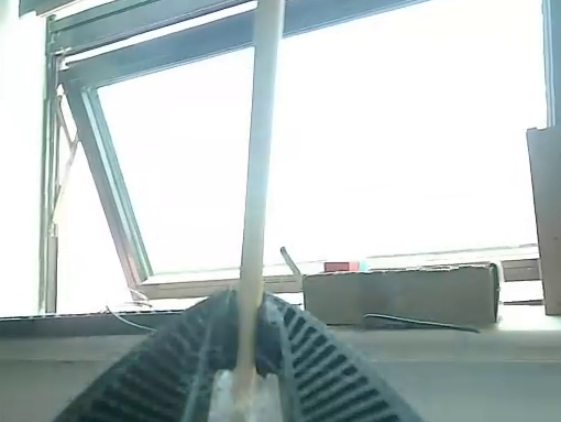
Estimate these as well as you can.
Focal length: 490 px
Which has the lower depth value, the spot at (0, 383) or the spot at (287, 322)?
spot at (287, 322)
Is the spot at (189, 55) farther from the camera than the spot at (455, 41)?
Yes.
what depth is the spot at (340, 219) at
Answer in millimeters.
827
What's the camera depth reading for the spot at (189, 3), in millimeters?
822
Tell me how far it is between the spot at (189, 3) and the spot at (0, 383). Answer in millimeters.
639
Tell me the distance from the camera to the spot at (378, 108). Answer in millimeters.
777
